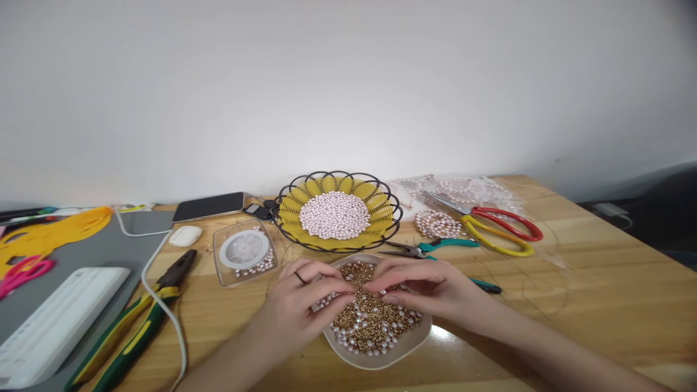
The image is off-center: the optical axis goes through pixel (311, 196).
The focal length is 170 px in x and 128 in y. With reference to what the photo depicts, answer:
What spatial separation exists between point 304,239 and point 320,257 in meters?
0.052

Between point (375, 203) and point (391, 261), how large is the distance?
155 millimetres

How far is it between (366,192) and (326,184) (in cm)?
8.5

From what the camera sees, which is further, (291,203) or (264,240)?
(291,203)

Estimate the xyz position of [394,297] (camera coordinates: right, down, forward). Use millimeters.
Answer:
(80, 129, 164)

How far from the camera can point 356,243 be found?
10.00 inches

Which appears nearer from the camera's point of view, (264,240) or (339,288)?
(339,288)

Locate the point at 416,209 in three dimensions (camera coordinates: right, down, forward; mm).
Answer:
(205, 34, 332)

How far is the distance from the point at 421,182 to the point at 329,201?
217 millimetres

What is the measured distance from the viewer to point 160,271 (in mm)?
290

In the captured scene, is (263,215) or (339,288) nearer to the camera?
(339,288)

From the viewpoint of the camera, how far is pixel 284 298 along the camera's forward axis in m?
0.165

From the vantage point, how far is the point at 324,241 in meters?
0.271

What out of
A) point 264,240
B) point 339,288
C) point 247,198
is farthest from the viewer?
point 247,198

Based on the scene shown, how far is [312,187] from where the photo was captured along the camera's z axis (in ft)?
1.179

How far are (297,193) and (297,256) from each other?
154 millimetres

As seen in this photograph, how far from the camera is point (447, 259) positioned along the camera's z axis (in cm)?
26.5

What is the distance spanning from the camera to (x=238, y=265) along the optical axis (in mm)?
273

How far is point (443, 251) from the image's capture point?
0.272 m

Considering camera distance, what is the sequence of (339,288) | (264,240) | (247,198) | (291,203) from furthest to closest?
(247,198) → (291,203) → (264,240) → (339,288)

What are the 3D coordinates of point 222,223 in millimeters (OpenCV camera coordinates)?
(-188, 73, 356)

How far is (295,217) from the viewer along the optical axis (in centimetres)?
31.7

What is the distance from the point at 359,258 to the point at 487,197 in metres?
0.322
